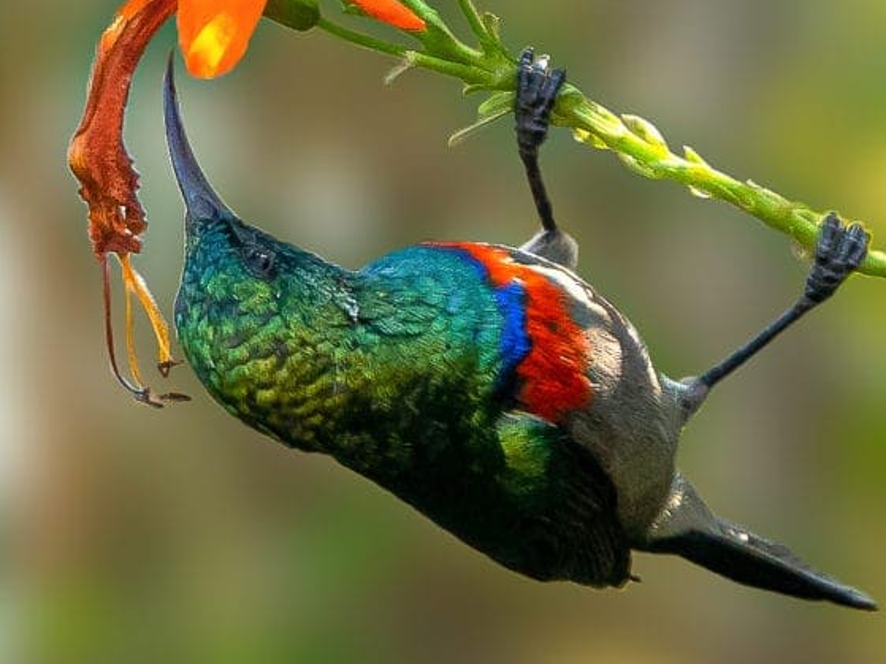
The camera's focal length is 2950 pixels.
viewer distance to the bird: 375 mm.
